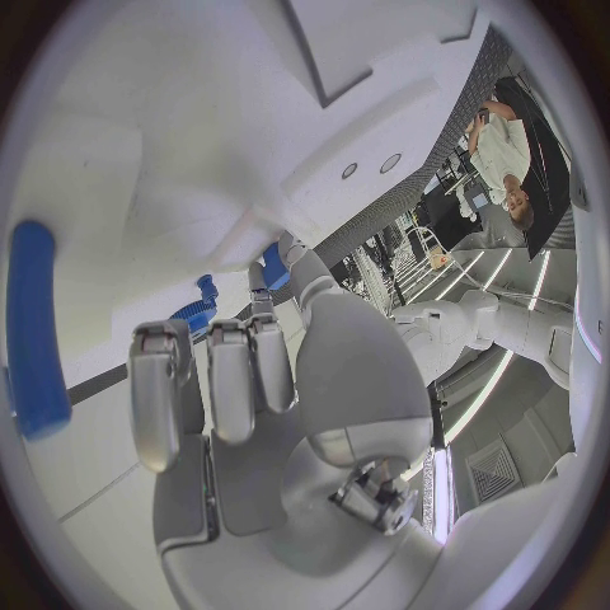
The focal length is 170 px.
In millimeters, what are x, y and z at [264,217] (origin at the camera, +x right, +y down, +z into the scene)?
(-23, -47, 109)

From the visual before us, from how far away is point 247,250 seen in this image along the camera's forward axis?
13.3 centimetres

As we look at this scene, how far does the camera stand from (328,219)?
0.557 ft

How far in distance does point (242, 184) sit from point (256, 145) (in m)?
0.019

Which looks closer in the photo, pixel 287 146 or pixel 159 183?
pixel 159 183

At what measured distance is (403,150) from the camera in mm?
106

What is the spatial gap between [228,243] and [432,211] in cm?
372.7

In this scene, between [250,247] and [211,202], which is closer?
[211,202]

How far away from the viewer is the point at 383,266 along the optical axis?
0.686 meters

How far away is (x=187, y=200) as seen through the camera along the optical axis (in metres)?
0.060

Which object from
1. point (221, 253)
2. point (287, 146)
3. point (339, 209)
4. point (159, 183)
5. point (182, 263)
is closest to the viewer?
point (159, 183)

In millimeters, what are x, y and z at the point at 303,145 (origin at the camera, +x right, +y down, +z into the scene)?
(2, -62, 70)

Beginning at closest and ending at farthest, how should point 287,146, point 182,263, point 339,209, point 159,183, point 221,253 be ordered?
point 159,183 → point 287,146 → point 182,263 → point 221,253 → point 339,209

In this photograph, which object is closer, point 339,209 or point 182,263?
point 182,263

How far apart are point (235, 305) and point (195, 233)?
19.9cm

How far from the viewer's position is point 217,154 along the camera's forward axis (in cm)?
5.2

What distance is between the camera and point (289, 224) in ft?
0.441

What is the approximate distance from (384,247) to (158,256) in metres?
0.780

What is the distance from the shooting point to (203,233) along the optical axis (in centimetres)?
8.6

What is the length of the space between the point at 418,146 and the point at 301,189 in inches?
4.94

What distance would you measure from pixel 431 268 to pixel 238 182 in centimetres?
479.5

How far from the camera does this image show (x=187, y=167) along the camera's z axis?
4.8 cm

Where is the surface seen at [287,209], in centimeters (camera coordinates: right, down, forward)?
(-0.8, -5.4, 11.4)
